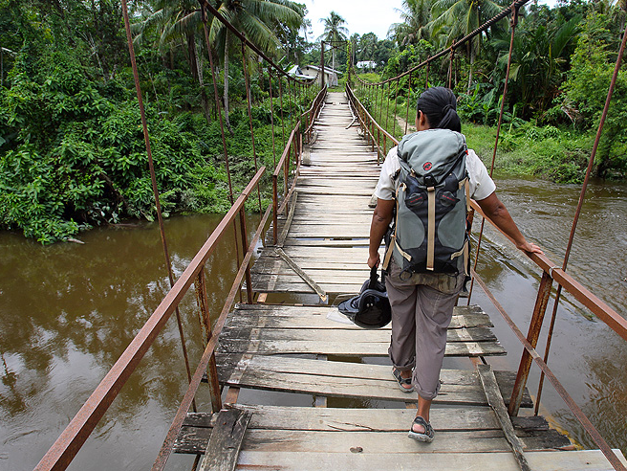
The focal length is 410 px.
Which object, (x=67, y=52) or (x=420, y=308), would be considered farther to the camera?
(x=67, y=52)

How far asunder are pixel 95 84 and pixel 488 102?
14135 mm

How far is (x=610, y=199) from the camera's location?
10.1m

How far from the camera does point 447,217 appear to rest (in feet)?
5.14

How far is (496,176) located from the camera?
40.3ft

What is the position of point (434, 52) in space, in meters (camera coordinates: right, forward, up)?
(6.08, 19.95, 9.11)

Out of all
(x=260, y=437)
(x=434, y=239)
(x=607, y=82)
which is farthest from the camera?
(x=607, y=82)

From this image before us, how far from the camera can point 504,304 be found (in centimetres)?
548

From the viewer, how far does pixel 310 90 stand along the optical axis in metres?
28.0

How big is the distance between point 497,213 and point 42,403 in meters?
4.50

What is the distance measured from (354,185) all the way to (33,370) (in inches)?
180

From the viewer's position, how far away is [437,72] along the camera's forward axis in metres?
21.2

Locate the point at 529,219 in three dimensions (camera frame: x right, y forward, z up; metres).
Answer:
(4.81, 8.68, 0.35)

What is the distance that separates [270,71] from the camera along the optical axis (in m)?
5.01

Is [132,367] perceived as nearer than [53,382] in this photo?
Yes

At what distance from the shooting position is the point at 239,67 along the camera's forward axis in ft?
64.3

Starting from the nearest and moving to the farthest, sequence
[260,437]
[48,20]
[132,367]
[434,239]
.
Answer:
[132,367] → [434,239] → [260,437] → [48,20]

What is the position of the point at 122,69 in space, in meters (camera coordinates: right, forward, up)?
(-7.25, 16.61, 6.40)

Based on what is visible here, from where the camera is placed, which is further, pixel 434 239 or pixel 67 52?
pixel 67 52

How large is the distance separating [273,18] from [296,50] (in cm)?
1842

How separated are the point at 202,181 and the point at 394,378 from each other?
913 centimetres

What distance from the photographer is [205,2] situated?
257 centimetres

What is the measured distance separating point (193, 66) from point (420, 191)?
54.1 ft
